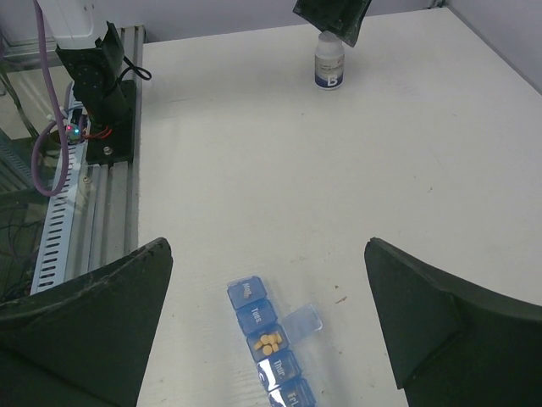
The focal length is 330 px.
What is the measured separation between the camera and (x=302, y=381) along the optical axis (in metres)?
0.313

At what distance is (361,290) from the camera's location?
38.5 centimetres

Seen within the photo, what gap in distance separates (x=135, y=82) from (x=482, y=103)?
629 millimetres

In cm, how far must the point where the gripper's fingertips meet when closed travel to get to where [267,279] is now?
25.5

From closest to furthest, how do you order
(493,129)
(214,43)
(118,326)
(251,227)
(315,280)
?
(118,326) → (315,280) → (251,227) → (493,129) → (214,43)

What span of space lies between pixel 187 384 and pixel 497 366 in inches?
13.10

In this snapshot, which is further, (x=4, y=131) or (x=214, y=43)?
(x=214, y=43)

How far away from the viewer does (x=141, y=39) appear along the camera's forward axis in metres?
0.705

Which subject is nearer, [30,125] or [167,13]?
[30,125]

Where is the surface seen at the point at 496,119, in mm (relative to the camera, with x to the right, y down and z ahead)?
(378, -145, 550)

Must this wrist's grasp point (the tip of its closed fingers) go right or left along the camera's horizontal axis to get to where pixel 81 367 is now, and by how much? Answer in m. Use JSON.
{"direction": "left", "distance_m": 0.045}

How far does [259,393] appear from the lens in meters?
0.327

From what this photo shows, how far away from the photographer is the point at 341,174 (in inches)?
19.14

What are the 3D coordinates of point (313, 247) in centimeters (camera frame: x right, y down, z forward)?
(5.3, 5.2, 41.9)

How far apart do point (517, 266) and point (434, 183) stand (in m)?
0.146

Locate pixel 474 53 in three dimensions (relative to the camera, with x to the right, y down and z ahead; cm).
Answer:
(41.2, -30.9, 66.4)

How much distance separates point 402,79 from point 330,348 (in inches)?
19.93

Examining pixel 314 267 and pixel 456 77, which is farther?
pixel 456 77

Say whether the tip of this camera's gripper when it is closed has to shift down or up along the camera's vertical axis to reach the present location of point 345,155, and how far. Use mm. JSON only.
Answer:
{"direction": "up", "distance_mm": 95}

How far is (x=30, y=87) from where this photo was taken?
2.199ft

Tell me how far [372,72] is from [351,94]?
83mm

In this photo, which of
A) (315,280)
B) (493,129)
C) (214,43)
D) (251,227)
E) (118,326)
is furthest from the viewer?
(214,43)

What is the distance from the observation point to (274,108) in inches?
22.54

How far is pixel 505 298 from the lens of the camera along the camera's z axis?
0.084 meters

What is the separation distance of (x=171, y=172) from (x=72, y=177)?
150 mm

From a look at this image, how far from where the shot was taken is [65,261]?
1.351ft

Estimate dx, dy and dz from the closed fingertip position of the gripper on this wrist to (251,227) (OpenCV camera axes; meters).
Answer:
(-0.025, 0.011, 0.286)
